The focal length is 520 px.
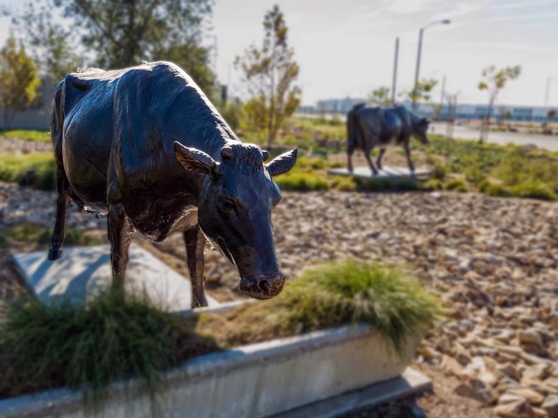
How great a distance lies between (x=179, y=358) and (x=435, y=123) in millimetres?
68833

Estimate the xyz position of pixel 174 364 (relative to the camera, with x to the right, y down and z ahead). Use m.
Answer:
(-1.01, 1.52, 5.08)

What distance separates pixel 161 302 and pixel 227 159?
510cm

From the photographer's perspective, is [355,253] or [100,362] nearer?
[100,362]

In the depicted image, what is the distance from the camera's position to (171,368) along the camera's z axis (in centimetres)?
502

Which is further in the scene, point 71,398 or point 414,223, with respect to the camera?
point 414,223

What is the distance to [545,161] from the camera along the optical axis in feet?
67.2

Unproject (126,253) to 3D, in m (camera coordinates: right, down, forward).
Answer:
(-0.37, 0.11, 1.27)

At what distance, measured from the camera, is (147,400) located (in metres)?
4.84

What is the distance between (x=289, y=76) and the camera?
23.8m

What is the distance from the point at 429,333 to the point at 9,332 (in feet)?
20.0

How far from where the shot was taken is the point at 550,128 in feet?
178

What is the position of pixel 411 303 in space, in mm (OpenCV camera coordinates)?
(1669, 1191, 6552)

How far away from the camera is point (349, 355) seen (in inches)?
249

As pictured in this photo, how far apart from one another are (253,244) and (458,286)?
933cm

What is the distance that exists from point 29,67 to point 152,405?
3017 centimetres

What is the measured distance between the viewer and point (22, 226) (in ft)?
37.5

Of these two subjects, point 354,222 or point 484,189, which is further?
point 484,189

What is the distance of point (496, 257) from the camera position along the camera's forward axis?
10920 mm

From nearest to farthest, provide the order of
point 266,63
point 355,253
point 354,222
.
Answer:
1. point 355,253
2. point 354,222
3. point 266,63

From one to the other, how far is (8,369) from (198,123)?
449 centimetres

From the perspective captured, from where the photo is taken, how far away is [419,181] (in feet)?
61.4

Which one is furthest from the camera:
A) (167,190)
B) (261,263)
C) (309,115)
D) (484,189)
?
(309,115)
